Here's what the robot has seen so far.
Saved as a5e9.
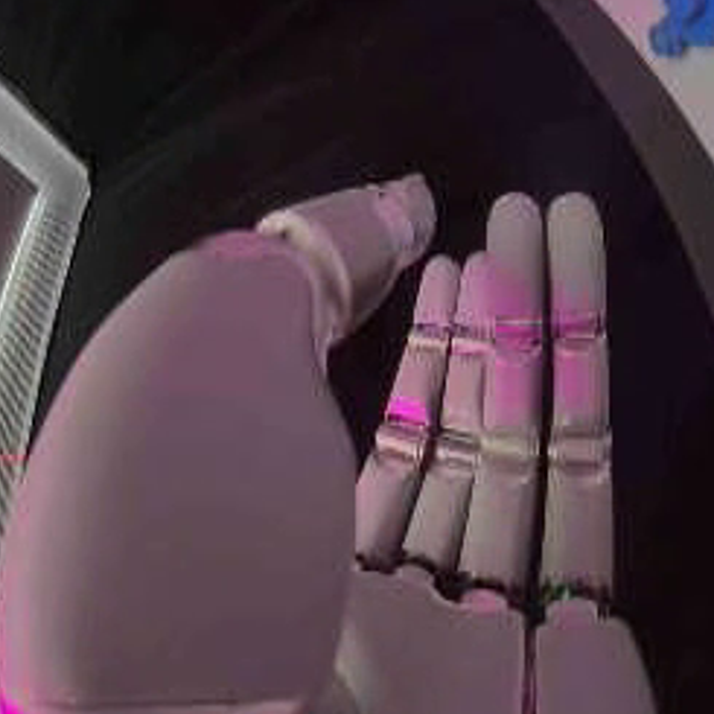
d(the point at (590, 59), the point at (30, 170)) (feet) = 6.5
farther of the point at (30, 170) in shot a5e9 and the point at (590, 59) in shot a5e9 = point at (30, 170) in shot a5e9
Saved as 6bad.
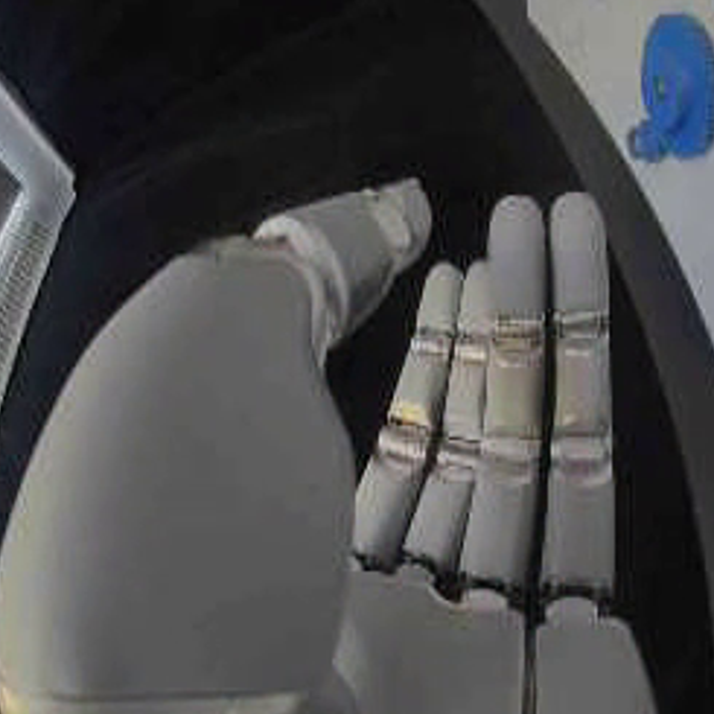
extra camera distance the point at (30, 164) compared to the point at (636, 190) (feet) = 3.5
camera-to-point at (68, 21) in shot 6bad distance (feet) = 3.1
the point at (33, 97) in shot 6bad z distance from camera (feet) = 4.0
